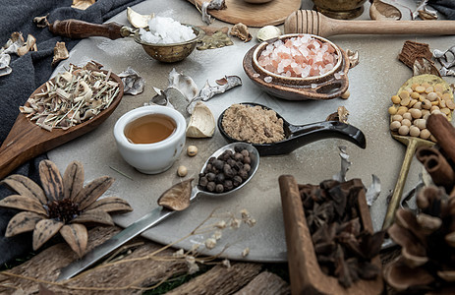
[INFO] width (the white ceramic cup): 4.5 centimetres
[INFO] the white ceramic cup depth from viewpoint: 41.9 centimetres
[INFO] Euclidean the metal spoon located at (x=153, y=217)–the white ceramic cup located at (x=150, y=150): 4.4 centimetres
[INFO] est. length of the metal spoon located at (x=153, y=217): 14.4 centimetres
